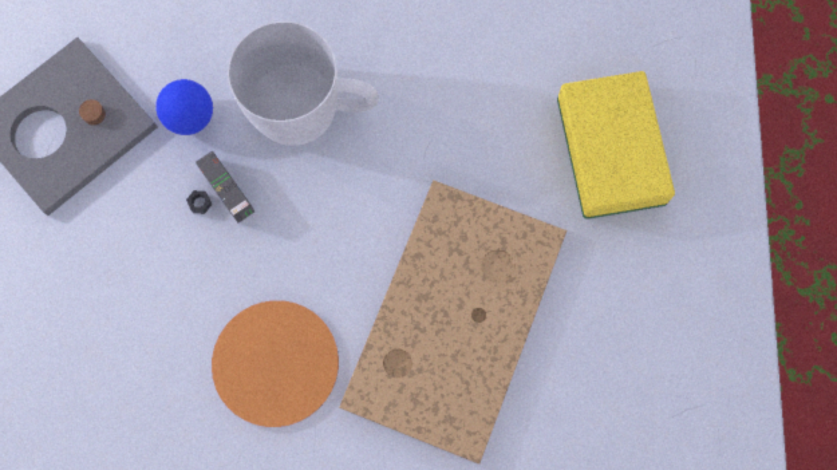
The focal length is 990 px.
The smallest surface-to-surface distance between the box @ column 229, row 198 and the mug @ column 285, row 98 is 4 centimetres.
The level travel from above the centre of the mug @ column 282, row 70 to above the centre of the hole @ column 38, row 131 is 20 centimetres.
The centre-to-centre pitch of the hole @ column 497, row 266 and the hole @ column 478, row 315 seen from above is 4 centimetres.
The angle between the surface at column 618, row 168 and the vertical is 90 degrees.
